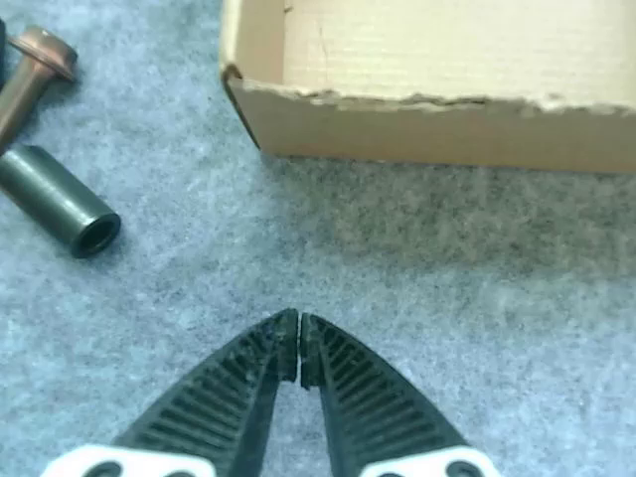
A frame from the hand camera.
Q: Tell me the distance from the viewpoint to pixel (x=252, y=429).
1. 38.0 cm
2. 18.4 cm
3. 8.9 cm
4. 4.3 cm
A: 3.
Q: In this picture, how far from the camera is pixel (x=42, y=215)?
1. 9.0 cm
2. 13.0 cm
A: 2.
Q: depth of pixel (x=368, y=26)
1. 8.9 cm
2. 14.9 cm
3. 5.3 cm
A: 2.
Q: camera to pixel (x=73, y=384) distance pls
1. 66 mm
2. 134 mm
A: 2.
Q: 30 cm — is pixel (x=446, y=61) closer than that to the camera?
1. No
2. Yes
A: 2.
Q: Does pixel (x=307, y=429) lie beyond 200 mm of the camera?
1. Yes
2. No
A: 2.
